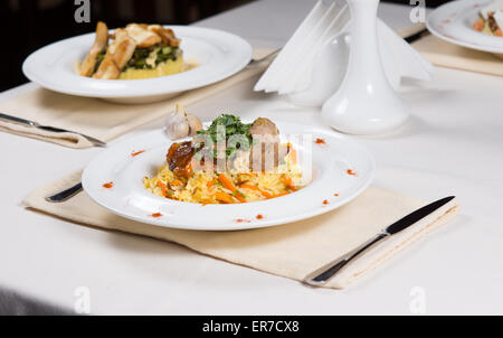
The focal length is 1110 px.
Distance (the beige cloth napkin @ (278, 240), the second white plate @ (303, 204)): 4.2 centimeters
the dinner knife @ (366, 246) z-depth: 101.7 centimeters
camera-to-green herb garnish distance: 111.9 centimeters
